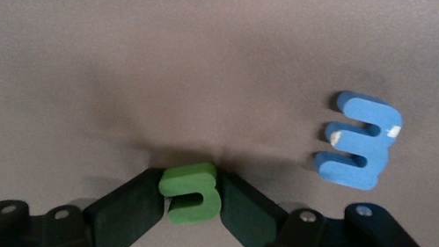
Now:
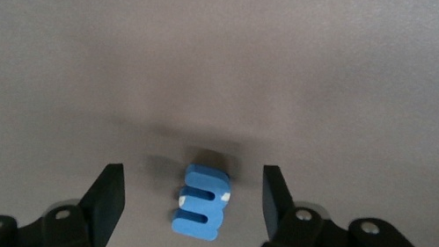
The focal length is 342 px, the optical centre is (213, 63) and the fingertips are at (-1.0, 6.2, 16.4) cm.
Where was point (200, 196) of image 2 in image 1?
[360, 131]
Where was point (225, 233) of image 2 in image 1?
[388, 180]
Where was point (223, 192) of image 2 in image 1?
[392, 124]
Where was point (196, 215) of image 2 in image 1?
[353, 157]
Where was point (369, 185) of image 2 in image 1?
out of view
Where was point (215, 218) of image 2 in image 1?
[377, 160]
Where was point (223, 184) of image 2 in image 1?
[393, 113]
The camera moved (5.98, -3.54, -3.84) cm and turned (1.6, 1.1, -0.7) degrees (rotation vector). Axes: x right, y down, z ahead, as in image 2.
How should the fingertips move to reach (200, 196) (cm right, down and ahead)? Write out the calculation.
Match in image 1: (360, 131)
Lens distortion: small
With the camera's turn undone = (360, 131) rotated by (-1.6, -1.1, 0.7) degrees = (352, 142)
Parallax in x = 352 − 200 = 152 px
Pixels from centre = 352 − 213 = 139 px
Depth = (focal length × move right − pixels from centre × move ahead) ÷ parallax = (342 × 5.98 − 139 × (-3.84)) ÷ 152 = (2045.16 − (-533.76)) ÷ 152 = 2578.92 ÷ 152 = 17.0 cm
Right of the camera = (x − centre x) × depth ÷ focal length = (200 − 213) × 17.0 ÷ 342 = -0.6 cm
Down from the camera = (y − centre y) × depth ÷ focal length = (196 − 63) × 17.0 ÷ 342 = 6.6 cm
Offset = (right, down, depth) − fingertips = (-0.6, 6.6, 17.0) − (-1.0, 6.2, 16.4) = (0.4, 0.4, 0.6) cm
Between the fingers? maybe
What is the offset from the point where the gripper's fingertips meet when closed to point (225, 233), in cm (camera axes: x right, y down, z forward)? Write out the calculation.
Match in image 1: (388, 180)
Lens distortion: small
With the camera's turn undone = (388, 180) rotated by (-1.6, -1.1, 0.7) degrees = (380, 192)
Parallax in x = 380 − 225 = 155 px
Pixels from centre = 380 − 213 = 167 px
Depth = (focal length × move right − pixels from centre × move ahead) ÷ parallax = (342 × 5.98 − 167 × (-3.84)) ÷ 155 = (2045.16 − (-641.28)) ÷ 155 = 2686.44 ÷ 155 = 17.3 cm
Right of the camera = (x − centre x) × depth ÷ focal length = (225 − 213) × 17.3 ÷ 342 = 0.6 cm
Down from the camera = (y − centre y) × depth ÷ focal length = (233 − 63) × 17.3 ÷ 342 = 8.6 cm
Offset = (right, down, depth) − fingertips = (0.6, 8.6, 17.3) − (-1.0, 6.2, 16.4) = (1.6, 2.4, 0.9) cm
Between the fingers? no
